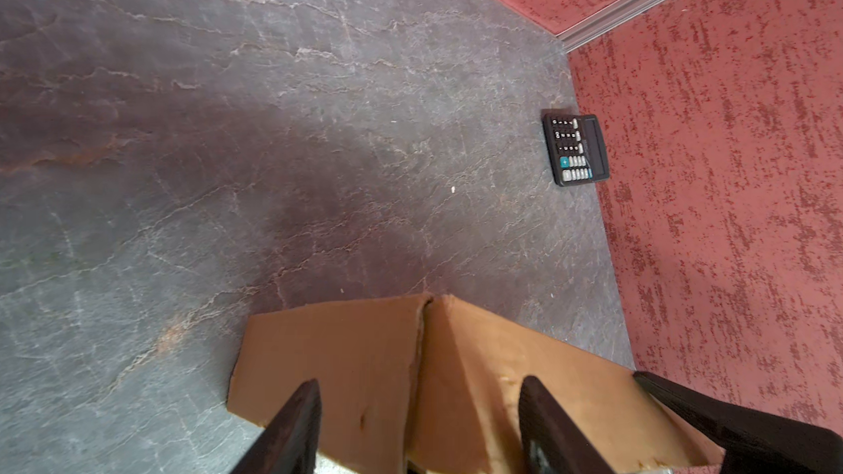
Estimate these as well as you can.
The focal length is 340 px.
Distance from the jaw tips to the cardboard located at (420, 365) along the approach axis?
1.0 centimeters
